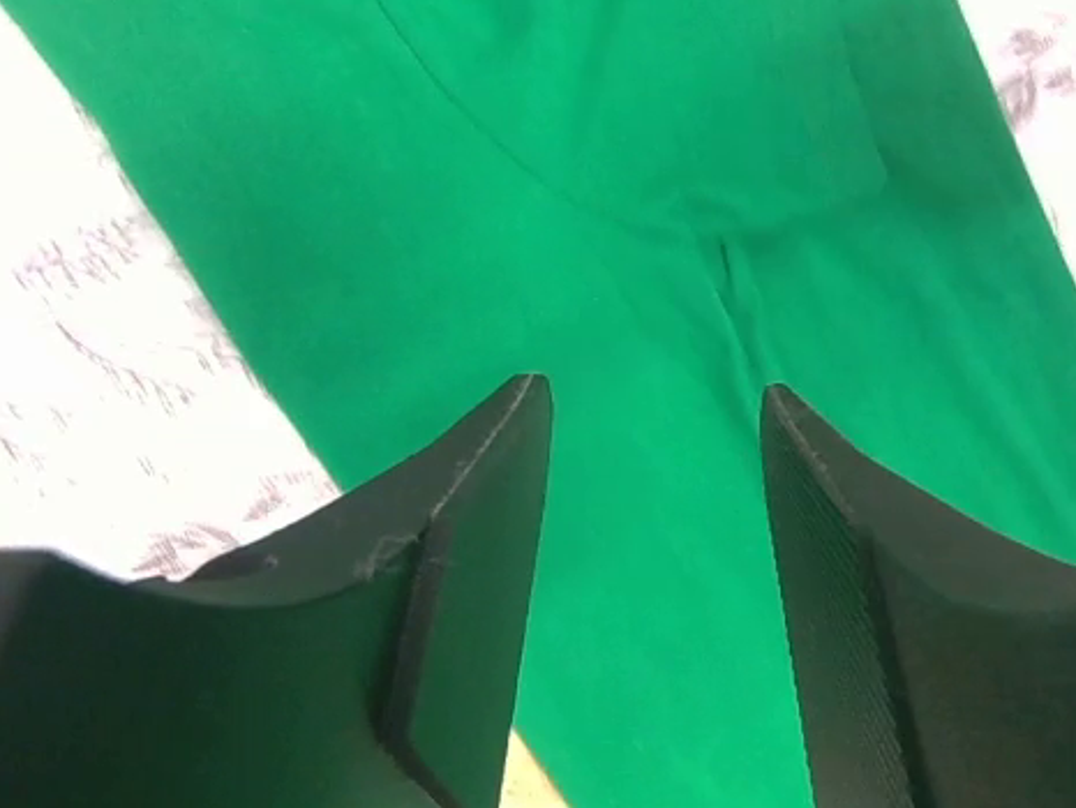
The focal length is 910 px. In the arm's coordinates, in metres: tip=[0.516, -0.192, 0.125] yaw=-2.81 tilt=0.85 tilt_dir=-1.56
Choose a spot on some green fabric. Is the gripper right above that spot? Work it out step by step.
Green fabric: pixel (502, 51)
Going straight down, the gripper lands at: (524, 327)
Offset right in the image ≈ -0.007 m
Offset up in the image ≈ 0.071 m
Image right, in the arm's axes = (cos(yaw), sin(yaw)) = (cos(-2.81), sin(-2.81)) = (-0.946, -0.326)
Image up, in the arm's axes = (-sin(yaw), cos(yaw)) = (0.326, -0.946)
Move = offset right × image right + offset up × image up = -0.007 × (-0.946, -0.326) + 0.071 × (0.326, -0.946) = (0.030, -0.065) m
Goal = tip + move = (0.516, -0.192) + (0.030, -0.065) = (0.546, -0.257) m
Length of the move = √(0.030² + (-0.065)²) = 0.072 m
Lined up (within 0.02 m)? 0.072 ≥ 0.02, so no
